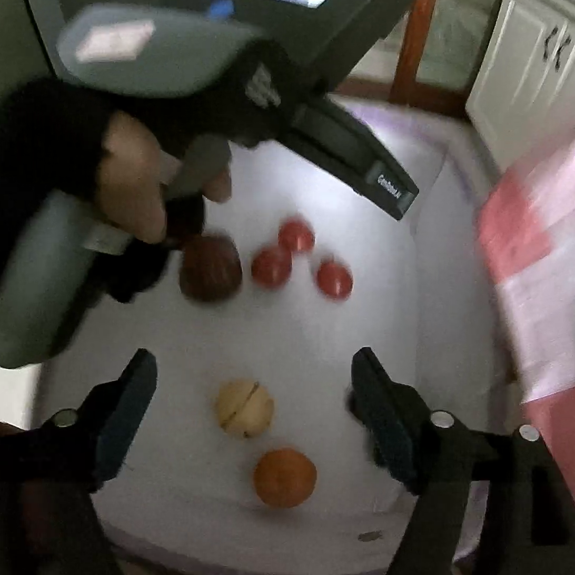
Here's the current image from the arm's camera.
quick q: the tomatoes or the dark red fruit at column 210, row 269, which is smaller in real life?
the tomatoes

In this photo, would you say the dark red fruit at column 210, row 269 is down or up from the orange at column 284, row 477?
up

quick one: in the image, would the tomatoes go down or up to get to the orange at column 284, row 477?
down

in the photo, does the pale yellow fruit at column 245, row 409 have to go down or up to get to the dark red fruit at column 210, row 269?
up

